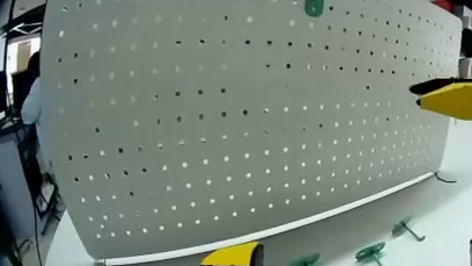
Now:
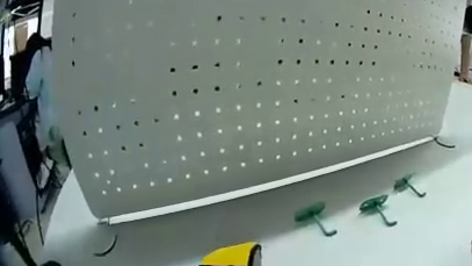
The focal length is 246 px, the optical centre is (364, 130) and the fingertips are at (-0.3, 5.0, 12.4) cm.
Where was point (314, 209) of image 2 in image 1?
[308, 260]
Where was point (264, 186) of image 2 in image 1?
[258, 234]
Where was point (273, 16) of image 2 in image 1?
[259, 62]
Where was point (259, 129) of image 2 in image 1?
[250, 179]
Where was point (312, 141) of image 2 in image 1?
[305, 188]
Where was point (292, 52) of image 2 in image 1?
[283, 98]
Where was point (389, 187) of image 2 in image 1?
[386, 232]
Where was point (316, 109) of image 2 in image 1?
[309, 155]
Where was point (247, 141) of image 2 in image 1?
[240, 190]
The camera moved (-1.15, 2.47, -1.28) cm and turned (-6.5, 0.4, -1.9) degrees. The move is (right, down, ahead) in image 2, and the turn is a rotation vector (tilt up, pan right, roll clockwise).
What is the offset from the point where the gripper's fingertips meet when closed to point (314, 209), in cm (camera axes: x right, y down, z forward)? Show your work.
Match in image 1: (308, 260)
Lens distortion: too large to triangulate
Estimated depth ≈ 29.5 cm
Right of the camera ≈ -6.4 cm
Down from the camera ≈ 10.0 cm
From the fingertips = (right, down, depth) − fingertips = (-6.4, 10.0, 29.5) − (-0.3, 5.0, 12.4) = (-6.1, 5.0, 17.1) cm
Between the fingers? no
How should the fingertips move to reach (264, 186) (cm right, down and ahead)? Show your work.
Match in image 1: (258, 234)
Lens distortion: too large to triangulate
Estimated depth ≈ 32.5 cm
Right of the camera ≈ -14.3 cm
Down from the camera ≈ 8.0 cm
From the fingertips = (right, down, depth) − fingertips = (-14.3, 8.0, 32.5) − (-0.3, 5.0, 12.4) = (-14.0, 3.0, 20.1) cm
Between the fingers? no
